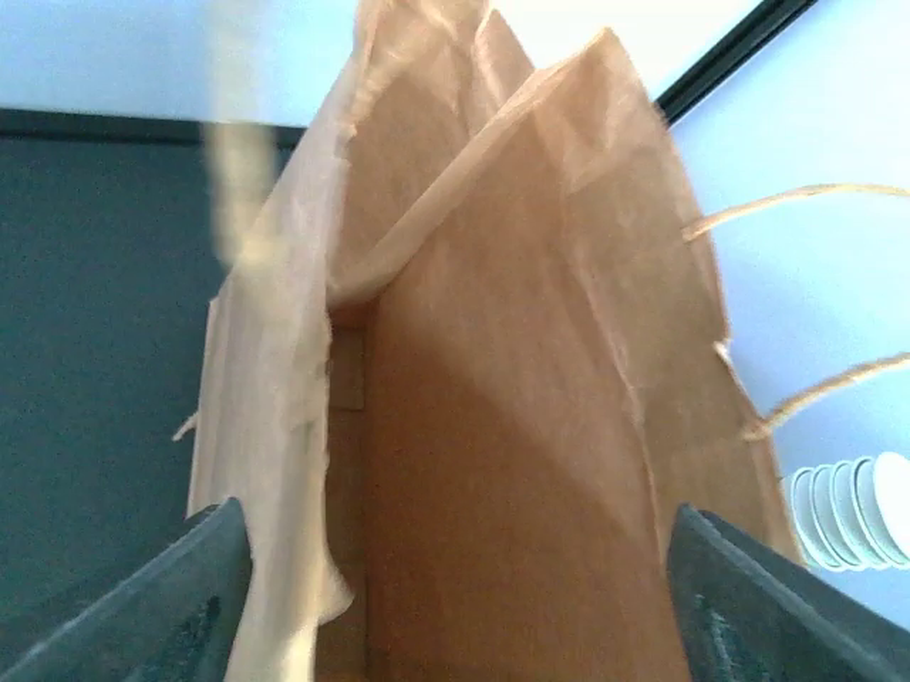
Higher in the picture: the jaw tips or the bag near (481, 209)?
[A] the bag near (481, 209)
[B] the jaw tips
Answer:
A
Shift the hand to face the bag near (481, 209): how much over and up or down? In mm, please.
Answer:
right by 9 millimetres; up by 11 millimetres
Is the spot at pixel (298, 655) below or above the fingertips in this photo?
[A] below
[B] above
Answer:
A
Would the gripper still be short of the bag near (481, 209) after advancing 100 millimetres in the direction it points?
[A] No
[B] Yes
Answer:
B
